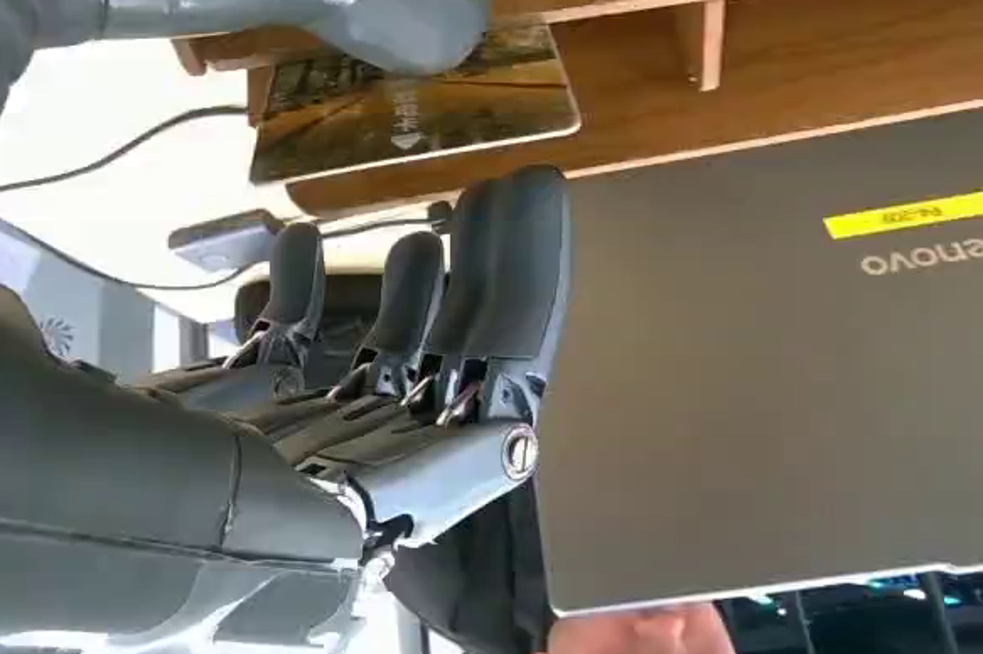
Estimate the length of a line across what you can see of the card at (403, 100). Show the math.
Physical size ≈ 5.6 cm
Opposite edges: (257, 122), (566, 76)
Size in pixels = √((566 − 257)² + (122 − 76)²) = 312 px
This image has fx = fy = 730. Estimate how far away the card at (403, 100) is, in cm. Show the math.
Depth = focal length × physical size ÷ size in pixels = 730 × 5.6 ÷ 312 = 13.1 cm
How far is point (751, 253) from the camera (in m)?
0.34
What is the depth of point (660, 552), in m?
0.26
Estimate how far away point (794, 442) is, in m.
0.28
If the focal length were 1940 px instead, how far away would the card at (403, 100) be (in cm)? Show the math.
Depth = focal length × physical size ÷ size in pixels = 1940 × 5.6 ÷ 312 = 34.8 cm
